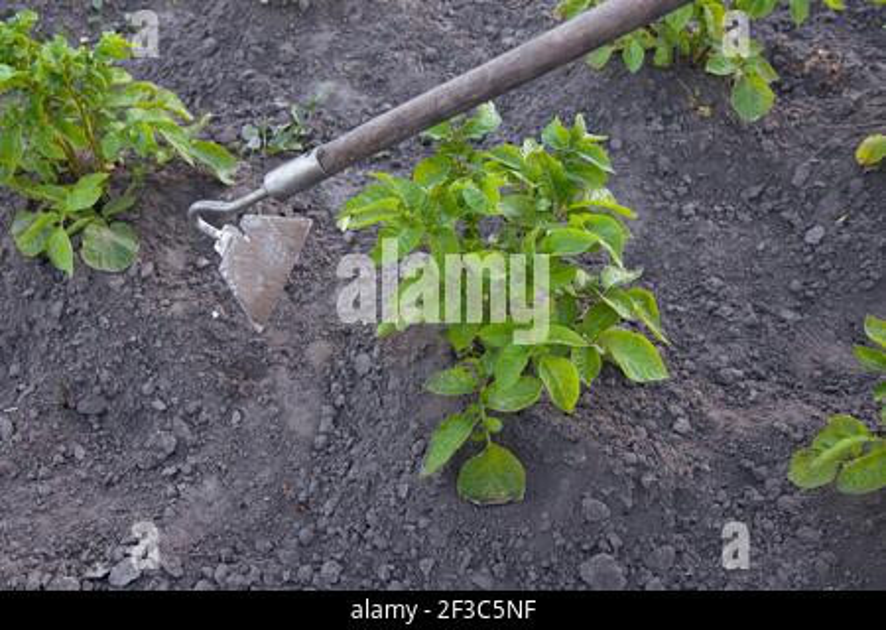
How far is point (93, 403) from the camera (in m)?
2.723
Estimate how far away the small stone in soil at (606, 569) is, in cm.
227.5
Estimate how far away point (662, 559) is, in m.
2.295
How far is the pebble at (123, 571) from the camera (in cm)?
239.5
